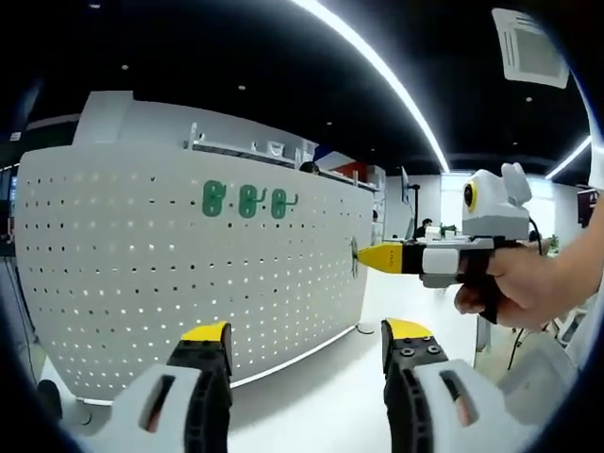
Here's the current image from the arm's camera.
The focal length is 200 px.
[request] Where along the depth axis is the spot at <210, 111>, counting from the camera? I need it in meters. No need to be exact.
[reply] 2.32 meters, roughly.
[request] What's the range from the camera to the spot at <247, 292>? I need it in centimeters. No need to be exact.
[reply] 27 centimeters, roughly.
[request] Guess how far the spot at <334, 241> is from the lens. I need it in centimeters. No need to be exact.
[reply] I'd estimate 40 centimeters.
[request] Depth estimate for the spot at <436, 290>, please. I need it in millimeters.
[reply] Around 691 millimeters.
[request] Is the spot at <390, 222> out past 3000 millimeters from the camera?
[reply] Yes
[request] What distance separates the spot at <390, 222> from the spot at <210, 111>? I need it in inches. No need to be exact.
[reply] Straight line: 190 inches.
